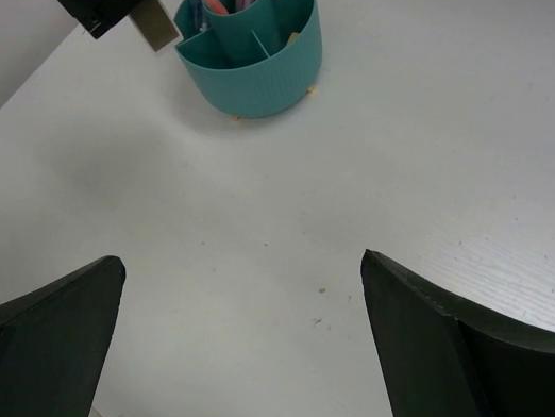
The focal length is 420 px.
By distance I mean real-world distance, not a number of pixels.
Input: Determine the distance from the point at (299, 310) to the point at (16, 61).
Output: 57.0cm.
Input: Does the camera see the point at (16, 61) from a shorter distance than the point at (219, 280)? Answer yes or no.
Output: No.
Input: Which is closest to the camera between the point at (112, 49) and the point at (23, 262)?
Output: The point at (23, 262).
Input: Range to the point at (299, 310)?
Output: 37.2cm.
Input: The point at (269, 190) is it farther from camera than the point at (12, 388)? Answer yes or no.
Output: Yes.
